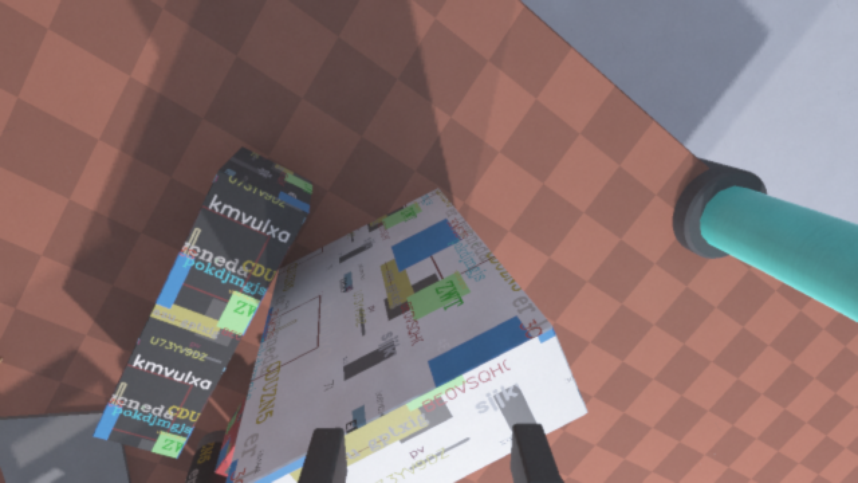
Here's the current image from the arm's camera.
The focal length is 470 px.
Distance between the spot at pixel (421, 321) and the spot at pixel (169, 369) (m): 0.201 meters
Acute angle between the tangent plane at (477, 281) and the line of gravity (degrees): 0°
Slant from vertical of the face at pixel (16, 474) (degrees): 90°
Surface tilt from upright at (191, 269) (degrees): 90°
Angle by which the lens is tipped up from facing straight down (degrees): 24°
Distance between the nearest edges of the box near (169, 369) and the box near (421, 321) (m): 0.009 meters
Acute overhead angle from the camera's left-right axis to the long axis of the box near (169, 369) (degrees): 59°
